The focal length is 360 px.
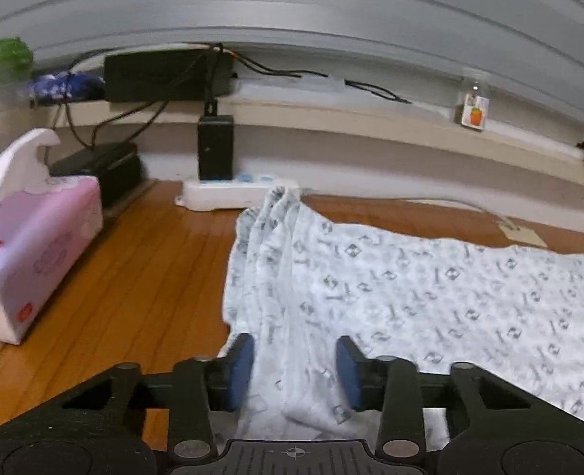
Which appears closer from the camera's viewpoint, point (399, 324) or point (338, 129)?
point (399, 324)

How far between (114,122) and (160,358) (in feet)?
0.977

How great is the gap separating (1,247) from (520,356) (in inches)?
13.09

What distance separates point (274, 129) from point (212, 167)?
0.103 m

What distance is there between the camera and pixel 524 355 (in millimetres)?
190

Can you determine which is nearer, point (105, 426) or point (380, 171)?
point (105, 426)

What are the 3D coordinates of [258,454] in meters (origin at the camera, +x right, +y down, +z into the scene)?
(-0.007, 0.041, 0.058)

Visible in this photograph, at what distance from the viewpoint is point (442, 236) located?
0.378m

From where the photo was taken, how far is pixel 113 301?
22.4cm

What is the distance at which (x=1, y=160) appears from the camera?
176mm

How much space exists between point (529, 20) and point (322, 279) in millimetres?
535

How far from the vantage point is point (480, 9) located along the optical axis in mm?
390

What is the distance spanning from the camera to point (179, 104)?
1.149 ft

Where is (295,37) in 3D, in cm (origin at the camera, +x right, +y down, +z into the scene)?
(0.4, -26.7, 42.2)

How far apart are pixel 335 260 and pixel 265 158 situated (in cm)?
22.2

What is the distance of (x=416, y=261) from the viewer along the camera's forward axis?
0.266 m

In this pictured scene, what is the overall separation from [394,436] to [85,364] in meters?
0.180

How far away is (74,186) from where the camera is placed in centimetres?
24.3

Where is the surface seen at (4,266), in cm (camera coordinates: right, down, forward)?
(-16.6, 1.4, 15.5)

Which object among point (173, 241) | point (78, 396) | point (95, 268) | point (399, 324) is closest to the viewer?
point (78, 396)

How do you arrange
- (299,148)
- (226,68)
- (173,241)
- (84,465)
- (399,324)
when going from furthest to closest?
(299,148) > (226,68) > (173,241) > (399,324) > (84,465)

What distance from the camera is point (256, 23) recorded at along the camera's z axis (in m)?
0.412

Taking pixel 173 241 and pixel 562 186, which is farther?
pixel 562 186
